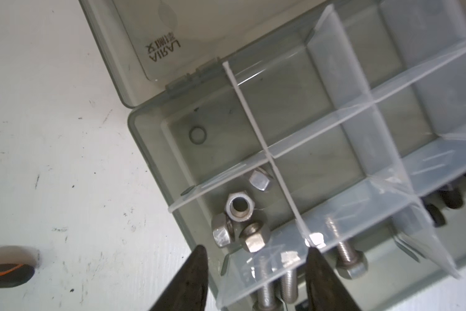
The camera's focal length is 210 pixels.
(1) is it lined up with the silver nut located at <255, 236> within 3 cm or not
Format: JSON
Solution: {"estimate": false}
